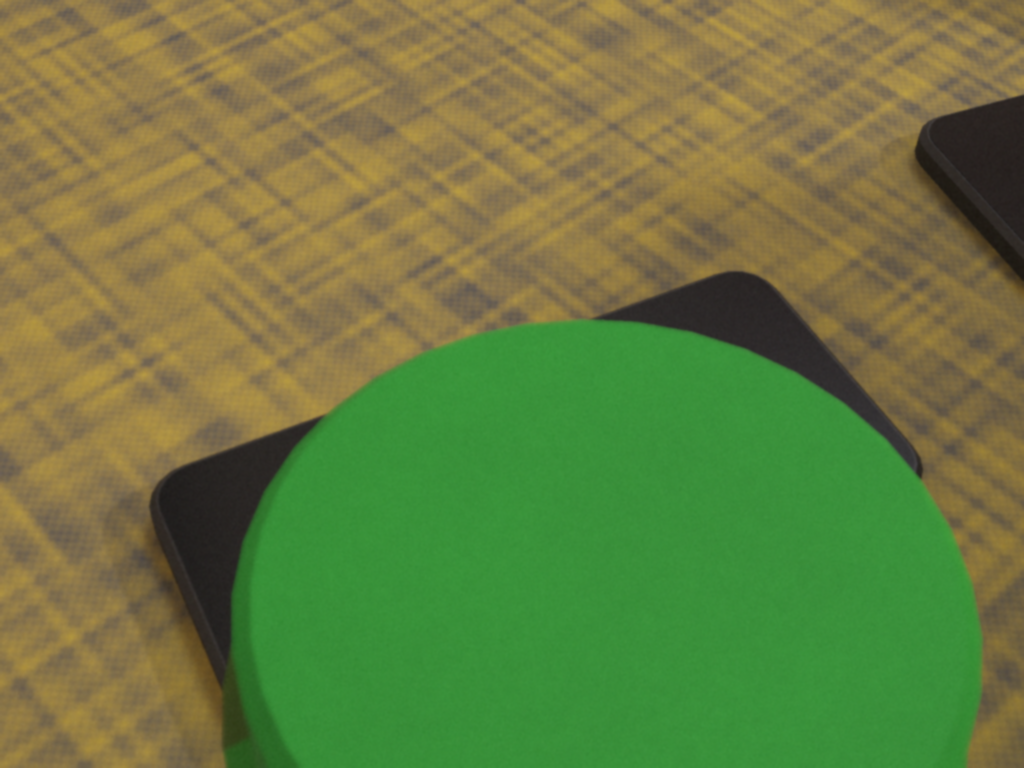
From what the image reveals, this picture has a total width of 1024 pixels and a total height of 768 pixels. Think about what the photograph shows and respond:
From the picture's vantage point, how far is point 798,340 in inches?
12.18

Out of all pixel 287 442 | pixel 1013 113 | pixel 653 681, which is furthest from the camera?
pixel 1013 113

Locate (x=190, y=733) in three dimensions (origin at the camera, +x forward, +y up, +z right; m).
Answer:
(0.255, -0.061, -0.056)

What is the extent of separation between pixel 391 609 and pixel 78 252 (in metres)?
0.22

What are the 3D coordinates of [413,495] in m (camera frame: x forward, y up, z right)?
(0.150, -0.011, -0.010)

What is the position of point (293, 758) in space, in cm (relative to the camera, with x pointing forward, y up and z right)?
(13.0, -3.4, -2.0)

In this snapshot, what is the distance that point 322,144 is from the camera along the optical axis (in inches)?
14.20

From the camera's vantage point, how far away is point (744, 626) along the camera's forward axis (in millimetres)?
140

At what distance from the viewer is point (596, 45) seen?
0.39 meters

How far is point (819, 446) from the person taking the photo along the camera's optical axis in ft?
0.51

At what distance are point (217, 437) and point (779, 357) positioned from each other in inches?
4.65

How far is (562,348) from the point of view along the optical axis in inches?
6.44

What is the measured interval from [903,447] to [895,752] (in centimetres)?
16.6

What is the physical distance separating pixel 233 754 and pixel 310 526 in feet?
0.09

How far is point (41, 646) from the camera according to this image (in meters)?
0.27

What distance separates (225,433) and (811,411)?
169mm

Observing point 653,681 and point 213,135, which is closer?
point 653,681

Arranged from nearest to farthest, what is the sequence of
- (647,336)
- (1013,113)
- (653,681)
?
1. (653,681)
2. (647,336)
3. (1013,113)

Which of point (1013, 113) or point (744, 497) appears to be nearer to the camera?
point (744, 497)

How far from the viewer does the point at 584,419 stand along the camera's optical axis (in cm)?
15.7

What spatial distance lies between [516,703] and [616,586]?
16mm

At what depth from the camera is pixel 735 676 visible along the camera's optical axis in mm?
137
